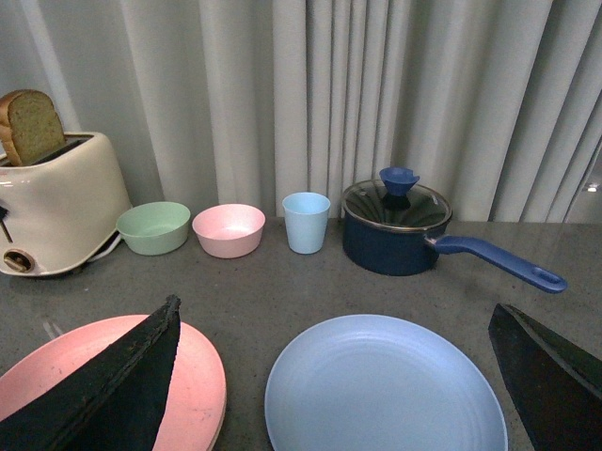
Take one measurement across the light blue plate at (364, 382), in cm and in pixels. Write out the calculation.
Actual size ~ 22.3 cm
Opposite edges: (267, 382), (487, 382)
Apparent size = 487 - 267 = 220 px
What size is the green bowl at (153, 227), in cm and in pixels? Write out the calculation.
Actual size ~ 11.3 cm
Opposite edges: (117, 228), (188, 228)
Apparent size = 188 - 117 = 71 px
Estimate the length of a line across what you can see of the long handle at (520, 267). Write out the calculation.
Actual size ~ 16.4 cm
Opposite edges: (437, 237), (567, 285)
Apparent size = sqrt((567 - 437)**2 + (285 - 237)**2) = 139 px
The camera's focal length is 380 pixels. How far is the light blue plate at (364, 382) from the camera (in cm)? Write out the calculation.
Depth = focal length * actual size / apparent size = 380 * 22.3 / 220 = 38.5 cm
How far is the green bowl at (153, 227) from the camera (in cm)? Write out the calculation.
Depth = focal length * actual size / apparent size = 380 * 11.3 / 71 = 60.5 cm
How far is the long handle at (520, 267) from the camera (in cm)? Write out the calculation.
Depth = focal length * actual size / apparent size = 380 * 16.4 / 139 = 44.8 cm
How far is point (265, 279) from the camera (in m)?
0.560
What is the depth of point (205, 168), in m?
0.716
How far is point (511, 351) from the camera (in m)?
0.091
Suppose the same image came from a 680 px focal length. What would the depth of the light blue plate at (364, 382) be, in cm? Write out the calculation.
Depth = focal length * actual size / apparent size = 680 * 22.3 / 220 = 68.9 cm
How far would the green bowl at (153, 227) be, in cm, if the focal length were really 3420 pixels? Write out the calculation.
Depth = focal length * actual size / apparent size = 3420 * 11.3 / 71 = 544.3 cm
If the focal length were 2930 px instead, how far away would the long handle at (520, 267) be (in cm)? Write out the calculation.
Depth = focal length * actual size / apparent size = 2930 * 16.4 / 139 = 345.7 cm
